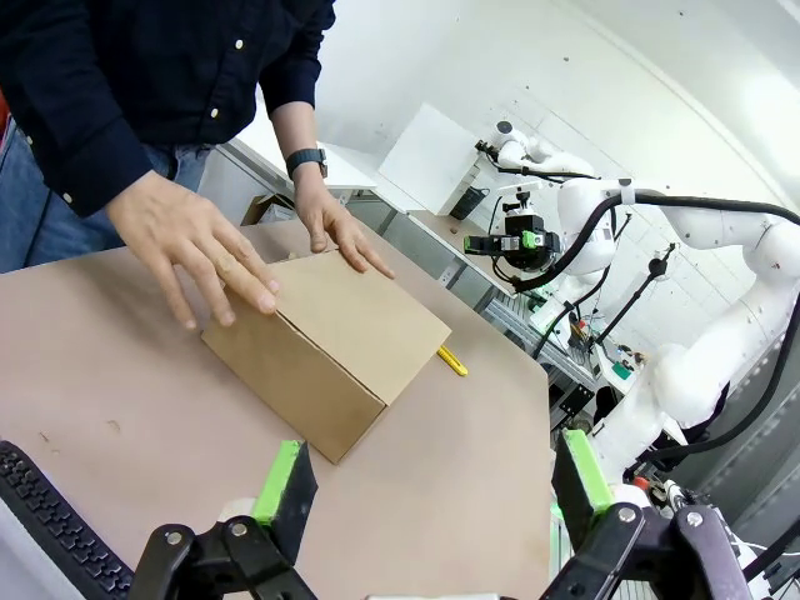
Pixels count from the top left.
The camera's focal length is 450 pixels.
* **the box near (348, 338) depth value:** 41 centimeters.
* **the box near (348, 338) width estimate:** 14 centimeters.
